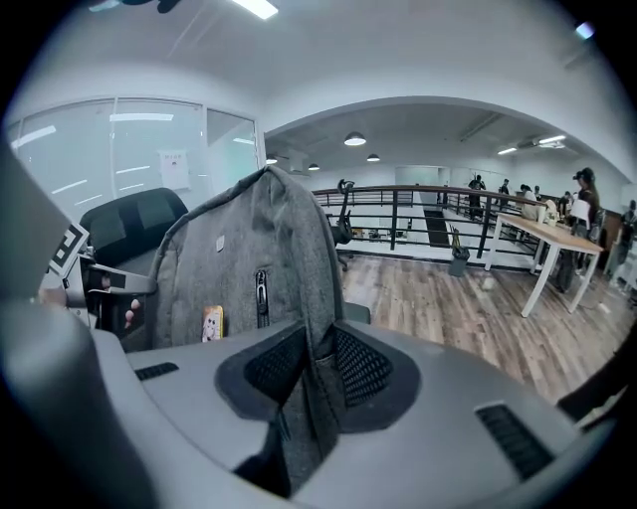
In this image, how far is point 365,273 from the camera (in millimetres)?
1692

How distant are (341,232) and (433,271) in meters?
1.20

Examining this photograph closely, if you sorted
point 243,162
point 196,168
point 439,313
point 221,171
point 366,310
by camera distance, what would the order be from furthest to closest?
point 243,162
point 221,171
point 196,168
point 439,313
point 366,310

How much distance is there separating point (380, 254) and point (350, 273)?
0.62 meters

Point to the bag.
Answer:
[234, 269]

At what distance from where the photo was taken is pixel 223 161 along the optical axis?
1.70 m

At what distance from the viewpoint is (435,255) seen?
5.759 ft

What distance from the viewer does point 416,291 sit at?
128.4cm

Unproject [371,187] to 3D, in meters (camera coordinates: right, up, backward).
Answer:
(0.666, 0.827, -1.893)

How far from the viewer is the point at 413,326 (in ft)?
3.09

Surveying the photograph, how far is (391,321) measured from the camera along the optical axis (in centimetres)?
102.7

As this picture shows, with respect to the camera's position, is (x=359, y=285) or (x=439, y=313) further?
(x=359, y=285)

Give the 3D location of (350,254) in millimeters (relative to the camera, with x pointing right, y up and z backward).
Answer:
(410, -82, -2139)

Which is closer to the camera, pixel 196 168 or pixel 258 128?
pixel 196 168

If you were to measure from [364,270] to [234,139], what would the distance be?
2642mm

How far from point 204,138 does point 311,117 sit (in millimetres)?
1535

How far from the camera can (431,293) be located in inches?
47.93

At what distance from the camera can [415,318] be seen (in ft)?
3.29
